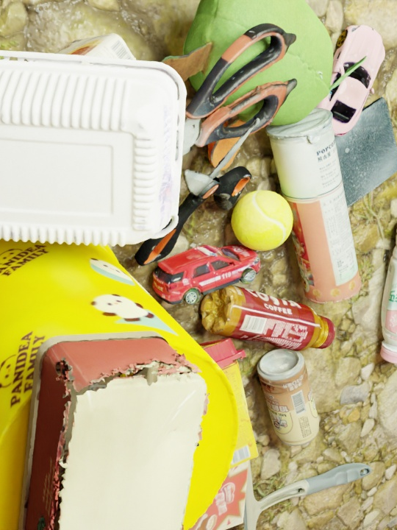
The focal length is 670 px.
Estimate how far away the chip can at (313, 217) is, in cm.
75.4
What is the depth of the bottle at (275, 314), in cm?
78.1
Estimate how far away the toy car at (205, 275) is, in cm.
71.3
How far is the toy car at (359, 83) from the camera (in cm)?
73.8
